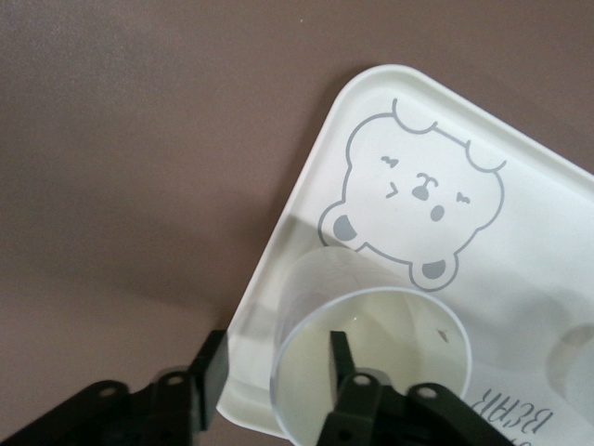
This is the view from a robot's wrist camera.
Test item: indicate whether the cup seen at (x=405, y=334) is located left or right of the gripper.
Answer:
Right
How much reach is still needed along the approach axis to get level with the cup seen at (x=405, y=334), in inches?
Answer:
0.6 inches
